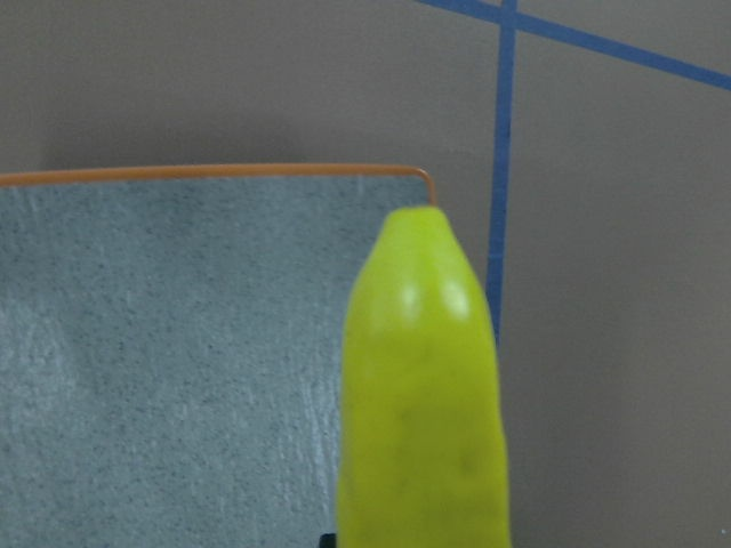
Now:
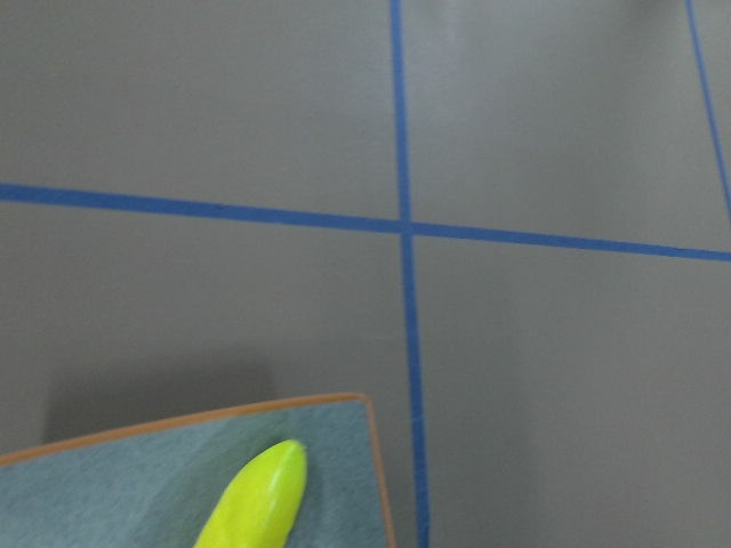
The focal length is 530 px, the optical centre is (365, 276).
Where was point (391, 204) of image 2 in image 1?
out of view
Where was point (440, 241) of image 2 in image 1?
[550, 43]
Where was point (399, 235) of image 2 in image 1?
[498, 26]
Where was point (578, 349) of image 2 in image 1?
[704, 208]
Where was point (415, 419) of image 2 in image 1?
[493, 255]
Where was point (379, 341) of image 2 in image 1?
[460, 155]
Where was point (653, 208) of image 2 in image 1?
out of view
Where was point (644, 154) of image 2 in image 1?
out of view
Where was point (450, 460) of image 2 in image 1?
[530, 310]
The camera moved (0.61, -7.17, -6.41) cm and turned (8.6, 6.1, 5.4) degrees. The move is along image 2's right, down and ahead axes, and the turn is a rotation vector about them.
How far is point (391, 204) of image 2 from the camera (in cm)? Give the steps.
Match in image 1: out of view, so can't triangulate
Depth ~ 39.7 cm
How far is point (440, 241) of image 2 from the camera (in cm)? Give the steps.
Match in image 1: (550, 43)
Lens distortion: small
Corrected for the turn = (550, 43) rotated by (-8.6, -6.1, -5.4) degrees = (464, 125)
Shift in y = 125 - 241 = -116 px
Pixels from centre = 125 - 276 = -151 px
Depth = (focal length * move down - pixels from centre * move ahead) / shift = (530 * (-7.17) - (-151) * (-6.41)) / (-116) = (-3800.1 - 967.91) / (-116) = -4768.01 / (-116) = 41.1 cm
